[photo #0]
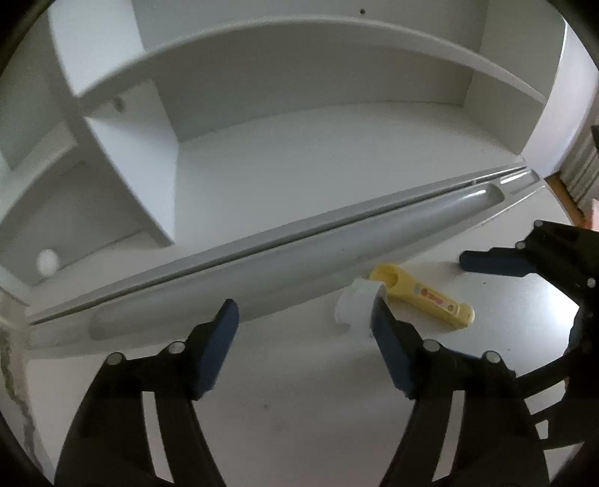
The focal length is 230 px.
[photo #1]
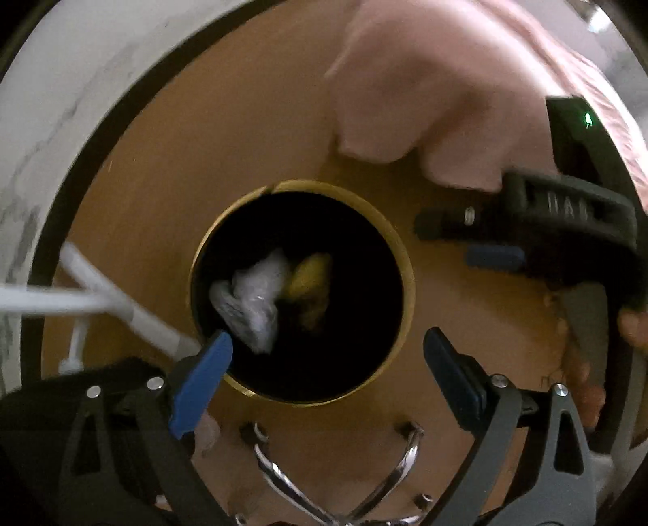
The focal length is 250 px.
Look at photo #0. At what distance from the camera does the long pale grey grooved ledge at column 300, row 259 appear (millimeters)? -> 148 millimeters
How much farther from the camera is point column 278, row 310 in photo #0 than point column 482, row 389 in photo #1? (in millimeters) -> 66 millimeters
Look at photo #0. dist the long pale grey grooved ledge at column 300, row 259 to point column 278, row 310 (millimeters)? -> 36 millimeters
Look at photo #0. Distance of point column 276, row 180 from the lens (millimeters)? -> 183 millimeters
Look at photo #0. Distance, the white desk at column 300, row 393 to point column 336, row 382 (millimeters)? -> 21 millimeters
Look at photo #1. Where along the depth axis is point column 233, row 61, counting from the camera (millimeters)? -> 322 millimeters
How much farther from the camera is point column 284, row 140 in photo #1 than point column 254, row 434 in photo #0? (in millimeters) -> 199 millimeters
